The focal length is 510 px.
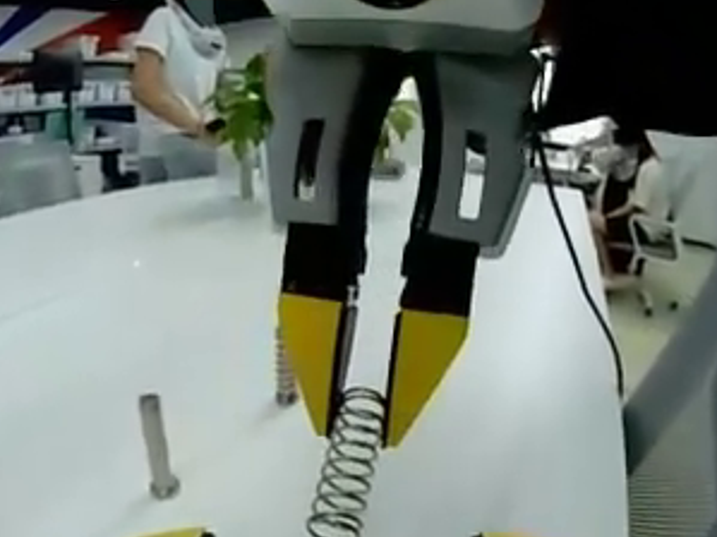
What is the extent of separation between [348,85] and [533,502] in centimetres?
22.9

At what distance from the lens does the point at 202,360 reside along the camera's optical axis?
0.389 m

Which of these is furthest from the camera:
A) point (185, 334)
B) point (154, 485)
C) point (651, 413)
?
point (185, 334)

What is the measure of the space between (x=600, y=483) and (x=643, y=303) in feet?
10.732

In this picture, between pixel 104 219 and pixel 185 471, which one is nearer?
pixel 185 471

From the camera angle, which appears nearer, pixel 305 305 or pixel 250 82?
pixel 305 305

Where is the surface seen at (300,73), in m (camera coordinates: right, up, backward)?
(-0.018, 0.063, -0.154)

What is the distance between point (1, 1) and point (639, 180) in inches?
240.44

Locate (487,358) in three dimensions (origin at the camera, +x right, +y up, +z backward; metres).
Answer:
(0.110, -0.075, -0.416)

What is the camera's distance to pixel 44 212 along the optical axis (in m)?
1.036

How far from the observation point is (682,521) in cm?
20.3

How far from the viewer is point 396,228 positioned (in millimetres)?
899

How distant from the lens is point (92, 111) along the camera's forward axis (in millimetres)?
4882

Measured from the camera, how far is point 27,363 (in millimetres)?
358

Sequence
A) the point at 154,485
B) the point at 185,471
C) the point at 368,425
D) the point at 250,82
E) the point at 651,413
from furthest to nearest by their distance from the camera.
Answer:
the point at 250,82 > the point at 651,413 > the point at 185,471 > the point at 154,485 > the point at 368,425

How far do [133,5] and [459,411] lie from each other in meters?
6.490

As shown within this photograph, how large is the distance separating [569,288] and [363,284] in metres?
0.271

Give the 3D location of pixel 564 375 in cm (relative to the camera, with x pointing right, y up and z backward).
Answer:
(17.2, -8.7, -39.1)

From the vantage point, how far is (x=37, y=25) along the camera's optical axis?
435.5 centimetres

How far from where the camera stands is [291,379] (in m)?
0.334

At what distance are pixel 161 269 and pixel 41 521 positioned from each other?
0.447 m

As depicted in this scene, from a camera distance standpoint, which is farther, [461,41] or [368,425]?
[368,425]

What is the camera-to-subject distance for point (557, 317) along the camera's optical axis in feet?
1.689
